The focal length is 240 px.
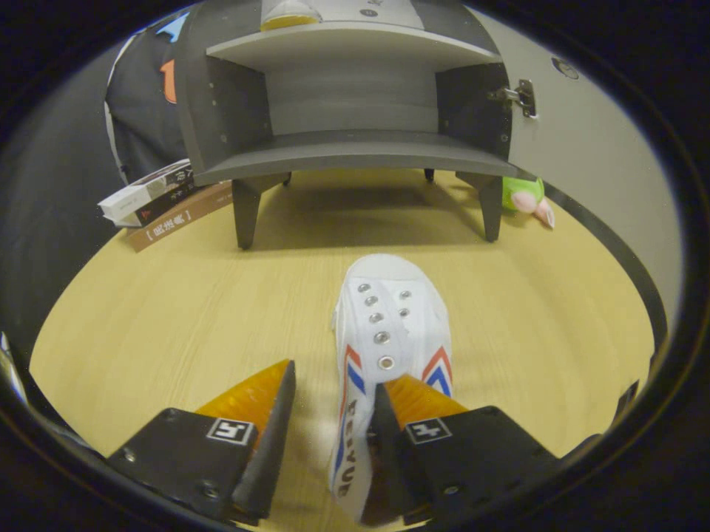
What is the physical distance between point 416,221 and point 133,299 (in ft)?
1.405

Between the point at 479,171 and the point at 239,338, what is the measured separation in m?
0.294

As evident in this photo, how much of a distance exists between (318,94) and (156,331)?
1.611 feet

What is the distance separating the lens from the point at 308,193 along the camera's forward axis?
45.0 cm

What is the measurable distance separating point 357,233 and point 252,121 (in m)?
0.261

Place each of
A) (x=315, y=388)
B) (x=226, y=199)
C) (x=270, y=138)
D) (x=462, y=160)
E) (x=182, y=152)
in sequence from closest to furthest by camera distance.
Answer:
(x=315, y=388), (x=462, y=160), (x=270, y=138), (x=226, y=199), (x=182, y=152)

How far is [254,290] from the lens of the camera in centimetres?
23.7

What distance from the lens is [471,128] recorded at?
0.911ft

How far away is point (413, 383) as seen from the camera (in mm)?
115

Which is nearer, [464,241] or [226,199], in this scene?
[464,241]

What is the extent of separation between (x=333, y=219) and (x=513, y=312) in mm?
284

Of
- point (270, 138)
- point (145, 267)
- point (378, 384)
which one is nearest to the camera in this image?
point (378, 384)

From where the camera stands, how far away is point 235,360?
0.164 m

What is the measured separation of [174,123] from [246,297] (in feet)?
2.330

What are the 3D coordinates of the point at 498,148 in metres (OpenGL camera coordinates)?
(0.185, 0.168, -0.230)

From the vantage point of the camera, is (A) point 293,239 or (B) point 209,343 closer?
(B) point 209,343

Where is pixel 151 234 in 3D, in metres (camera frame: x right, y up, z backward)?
(-0.364, 0.072, -0.323)

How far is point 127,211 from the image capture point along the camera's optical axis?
0.258 m

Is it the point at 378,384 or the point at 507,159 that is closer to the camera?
the point at 378,384

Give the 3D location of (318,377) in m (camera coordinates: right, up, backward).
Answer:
(-0.025, -0.094, -0.158)

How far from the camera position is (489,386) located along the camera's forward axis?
14.3 centimetres

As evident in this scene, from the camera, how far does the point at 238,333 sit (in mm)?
188

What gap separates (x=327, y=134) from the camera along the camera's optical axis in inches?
12.91
